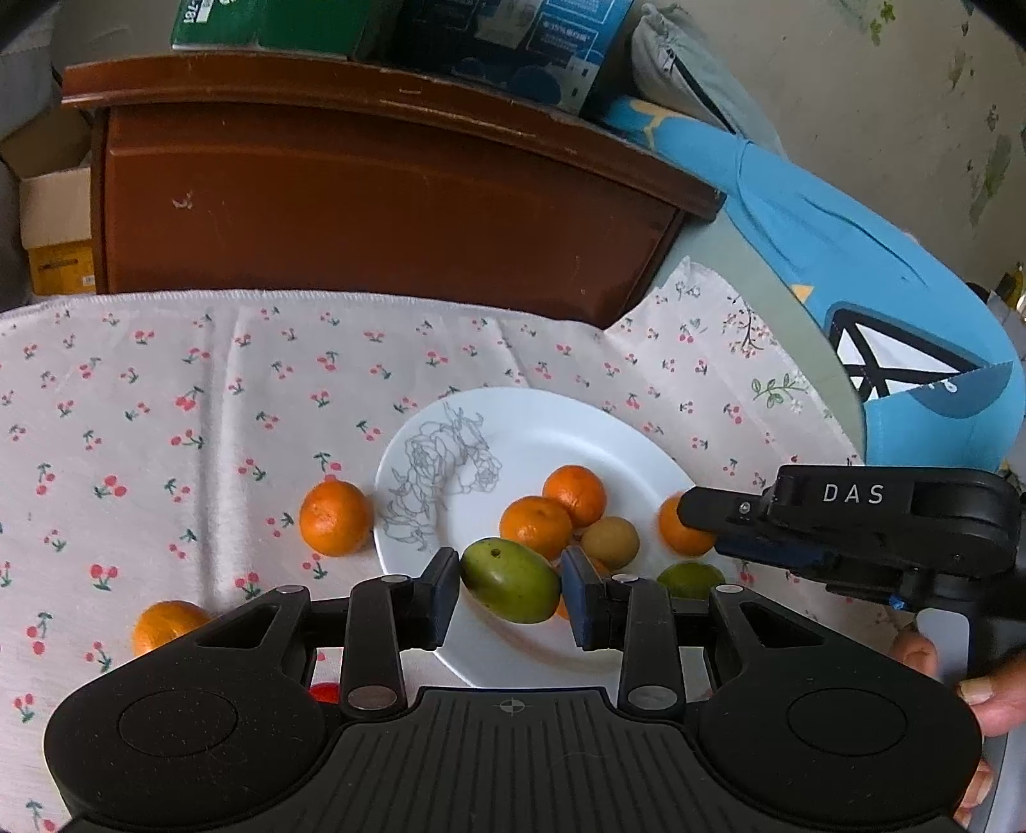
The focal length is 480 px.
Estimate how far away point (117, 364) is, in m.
0.20
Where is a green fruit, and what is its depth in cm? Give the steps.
Location: (507, 577)
Edge pixels: (492, 612), (527, 548)
Size in the image = √((527 - 492)² + (612 - 548)²) = 73 px
Actual size ≈ 2.2 cm
Depth = focal length × actual size / size in the image = 480 × 2.2 / 73 = 14.5 cm
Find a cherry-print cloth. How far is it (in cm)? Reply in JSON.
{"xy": [168, 432], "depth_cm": 19.1}
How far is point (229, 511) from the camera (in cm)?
17.9
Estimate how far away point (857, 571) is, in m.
0.16
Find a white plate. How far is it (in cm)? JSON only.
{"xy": [482, 449], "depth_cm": 25.7}
